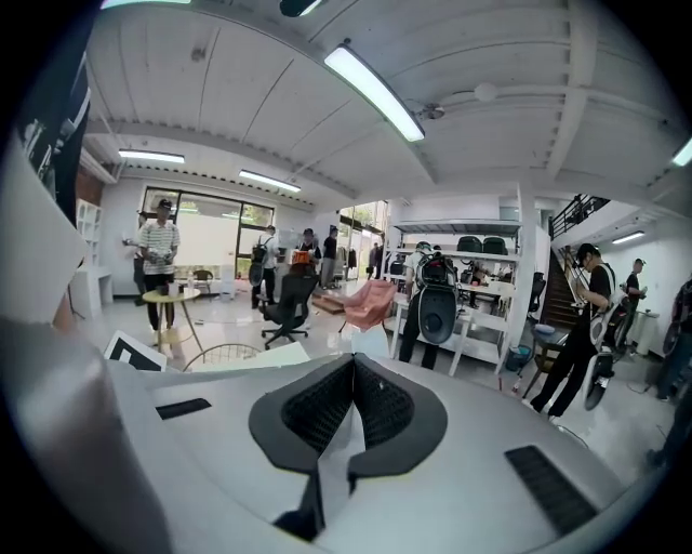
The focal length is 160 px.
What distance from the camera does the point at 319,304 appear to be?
365.8 cm

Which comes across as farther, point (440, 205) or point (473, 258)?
point (440, 205)

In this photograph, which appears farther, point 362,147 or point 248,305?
point 248,305

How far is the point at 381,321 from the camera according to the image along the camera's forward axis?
2.415 metres

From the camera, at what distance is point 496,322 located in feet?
5.553

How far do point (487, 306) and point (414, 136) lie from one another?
4.028 metres

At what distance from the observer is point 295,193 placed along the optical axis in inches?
152.45

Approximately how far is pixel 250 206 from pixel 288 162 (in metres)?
2.242

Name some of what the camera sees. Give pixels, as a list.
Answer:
- sheet (333, 456)

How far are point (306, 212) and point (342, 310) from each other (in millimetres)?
3237

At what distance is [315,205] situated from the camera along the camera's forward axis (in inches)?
185.47

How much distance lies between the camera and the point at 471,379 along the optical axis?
1416 mm

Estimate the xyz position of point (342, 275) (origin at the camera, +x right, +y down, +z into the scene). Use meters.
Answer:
(-0.429, -0.025, 5.515)

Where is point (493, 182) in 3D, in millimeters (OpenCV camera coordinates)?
(2068, -1401, 1790)

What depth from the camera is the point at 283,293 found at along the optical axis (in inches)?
64.64

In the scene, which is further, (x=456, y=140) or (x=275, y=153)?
(x=275, y=153)

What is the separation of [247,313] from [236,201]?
303.3cm

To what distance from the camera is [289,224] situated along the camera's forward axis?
445.6 cm
